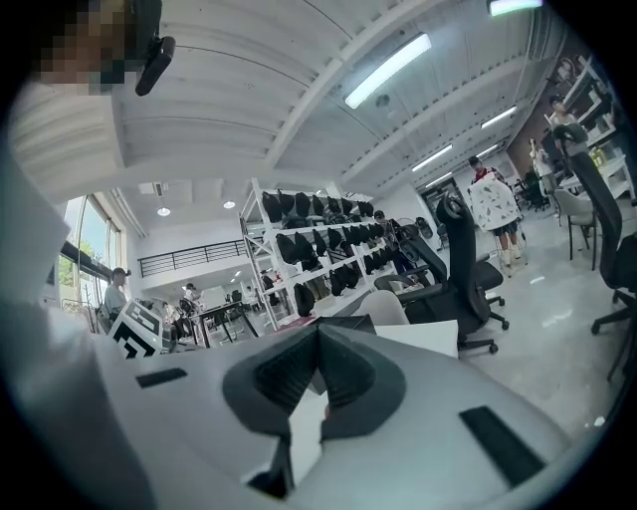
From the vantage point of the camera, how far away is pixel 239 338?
264.8cm

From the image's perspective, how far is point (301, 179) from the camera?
2.440 metres

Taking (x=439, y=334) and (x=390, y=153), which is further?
(x=390, y=153)

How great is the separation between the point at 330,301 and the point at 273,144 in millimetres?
2106

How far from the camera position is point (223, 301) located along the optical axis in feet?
5.529

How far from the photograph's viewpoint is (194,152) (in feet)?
4.283

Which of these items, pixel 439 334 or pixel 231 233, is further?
pixel 231 233

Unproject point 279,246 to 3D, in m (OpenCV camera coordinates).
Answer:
(-0.299, -0.041, 1.121)

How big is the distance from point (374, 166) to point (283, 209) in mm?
2976

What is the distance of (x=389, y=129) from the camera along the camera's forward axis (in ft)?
6.937

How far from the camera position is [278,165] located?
6.997 feet

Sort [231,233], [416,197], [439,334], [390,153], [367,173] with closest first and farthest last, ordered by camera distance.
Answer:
[439,334] → [390,153] → [367,173] → [416,197] → [231,233]

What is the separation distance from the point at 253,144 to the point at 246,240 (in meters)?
1.316

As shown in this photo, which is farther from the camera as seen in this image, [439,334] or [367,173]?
[367,173]

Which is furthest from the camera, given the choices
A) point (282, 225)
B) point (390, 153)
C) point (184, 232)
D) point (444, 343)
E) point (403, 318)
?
point (184, 232)

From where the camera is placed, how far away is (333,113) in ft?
5.154

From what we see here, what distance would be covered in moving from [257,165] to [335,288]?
6.468 ft

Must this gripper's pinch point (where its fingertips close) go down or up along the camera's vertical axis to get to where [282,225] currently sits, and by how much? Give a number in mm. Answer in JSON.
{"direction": "up", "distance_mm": 322}

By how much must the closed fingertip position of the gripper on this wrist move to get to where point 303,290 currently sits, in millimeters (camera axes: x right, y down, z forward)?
(-106, 229, 970)

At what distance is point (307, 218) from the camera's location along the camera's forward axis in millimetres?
1665

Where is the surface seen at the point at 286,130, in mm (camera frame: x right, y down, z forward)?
(-392, -1469, 1512)

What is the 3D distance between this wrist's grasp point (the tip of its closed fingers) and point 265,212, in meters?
1.196

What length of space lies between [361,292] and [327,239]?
653 mm

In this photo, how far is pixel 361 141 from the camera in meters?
2.294

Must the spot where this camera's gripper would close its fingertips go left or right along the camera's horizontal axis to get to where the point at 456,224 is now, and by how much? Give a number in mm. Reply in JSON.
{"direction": "right", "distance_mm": 787}

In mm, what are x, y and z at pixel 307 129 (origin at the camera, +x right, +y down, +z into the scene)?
(-157, -1681, 1732)

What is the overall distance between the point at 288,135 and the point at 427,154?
3.967 m
